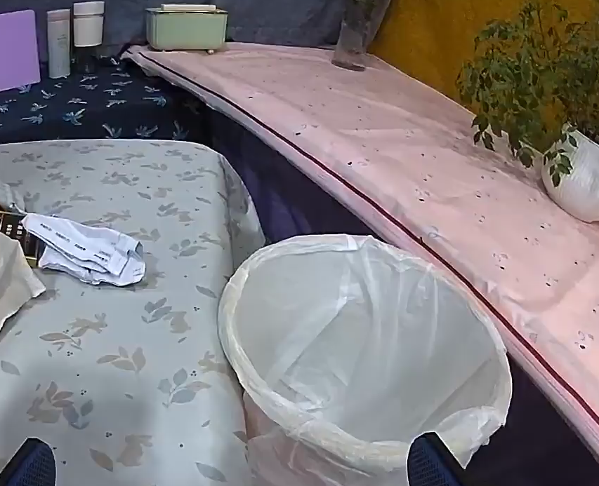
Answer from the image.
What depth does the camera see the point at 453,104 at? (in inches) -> 42.7
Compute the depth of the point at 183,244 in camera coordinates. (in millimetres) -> 395
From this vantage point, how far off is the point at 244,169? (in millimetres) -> 944
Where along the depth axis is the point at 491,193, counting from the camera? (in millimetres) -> 607
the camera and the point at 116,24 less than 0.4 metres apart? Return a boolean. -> false
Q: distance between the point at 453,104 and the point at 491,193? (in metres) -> 0.579
